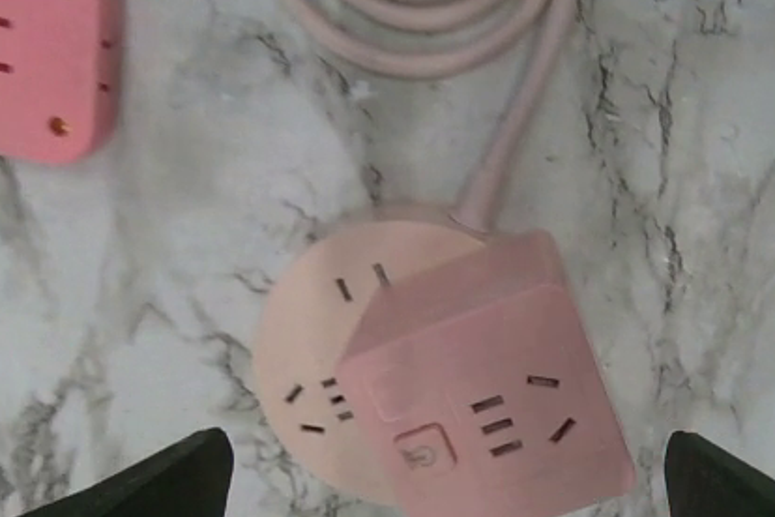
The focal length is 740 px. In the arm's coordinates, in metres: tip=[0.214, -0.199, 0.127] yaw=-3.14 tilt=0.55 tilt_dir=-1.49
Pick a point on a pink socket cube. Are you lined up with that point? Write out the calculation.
Pink socket cube: pixel (467, 373)
Where the gripper would land: (456, 396)
Error right in the image: about 0.003 m
Error up in the image: about 0.006 m
Image right, in the arm's axes = (cos(yaw), sin(yaw)) = (cos(-3.14), sin(-3.14)) = (-1.000, -0.002)
Image up, in the arm's axes = (-sin(yaw), cos(yaw)) = (0.002, -1.000)
Move = error right * image right + error up * image up = 0.003 * (-1.000, -0.002) + 0.006 * (0.002, -1.000) = (-0.003, -0.006) m
New position = tip + move = (0.214, -0.199) + (-0.003, -0.006) = (0.211, -0.205) m
Length of the move = sqrt((-0.003)^2 + (-0.006)^2) = 0.007 m
Lined up (within 0.02 m)? 0.007 < 0.02, so yes
